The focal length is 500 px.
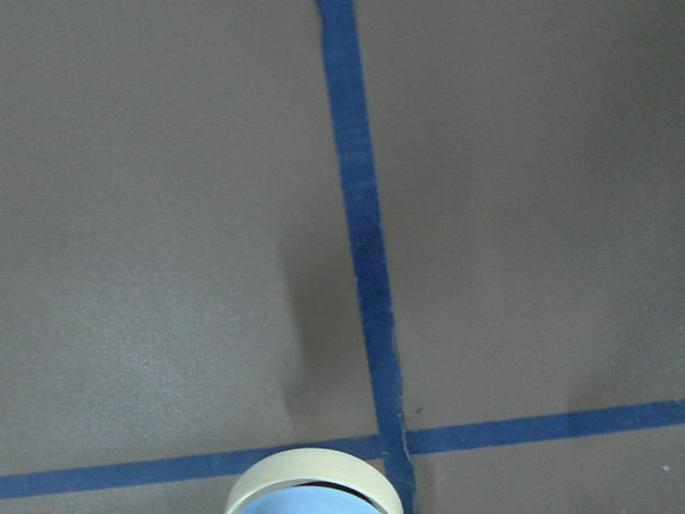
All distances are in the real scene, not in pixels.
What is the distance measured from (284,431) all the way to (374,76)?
129 millimetres

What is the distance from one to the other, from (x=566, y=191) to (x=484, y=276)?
0.120 ft

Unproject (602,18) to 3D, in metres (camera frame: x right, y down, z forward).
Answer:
(0.074, -0.069, 0.141)

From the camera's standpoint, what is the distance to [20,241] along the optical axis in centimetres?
16.5

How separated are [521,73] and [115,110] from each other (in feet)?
0.403

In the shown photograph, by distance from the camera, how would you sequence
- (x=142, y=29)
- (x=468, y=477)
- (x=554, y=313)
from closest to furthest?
(x=142, y=29)
(x=554, y=313)
(x=468, y=477)

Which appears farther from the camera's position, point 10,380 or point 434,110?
point 10,380

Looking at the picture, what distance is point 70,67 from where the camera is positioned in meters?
0.150

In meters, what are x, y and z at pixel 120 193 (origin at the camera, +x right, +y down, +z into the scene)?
(-0.071, -0.021, 0.160)

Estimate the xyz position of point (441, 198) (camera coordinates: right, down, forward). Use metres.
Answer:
(0.031, -0.019, 0.157)

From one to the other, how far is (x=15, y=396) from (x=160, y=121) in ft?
0.395

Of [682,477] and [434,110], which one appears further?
[682,477]

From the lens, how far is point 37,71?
0.150 metres

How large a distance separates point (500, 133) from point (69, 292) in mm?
152

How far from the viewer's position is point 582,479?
0.187 m

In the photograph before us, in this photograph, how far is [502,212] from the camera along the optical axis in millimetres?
157

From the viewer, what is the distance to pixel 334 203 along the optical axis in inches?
6.26

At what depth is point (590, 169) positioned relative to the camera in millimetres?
153

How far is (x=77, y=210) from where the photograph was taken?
0.162 meters

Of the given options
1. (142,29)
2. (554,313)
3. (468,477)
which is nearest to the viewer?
(142,29)

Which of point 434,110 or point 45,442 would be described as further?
point 45,442

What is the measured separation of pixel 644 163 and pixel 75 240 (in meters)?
0.183

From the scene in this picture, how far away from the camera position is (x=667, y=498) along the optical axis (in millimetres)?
189
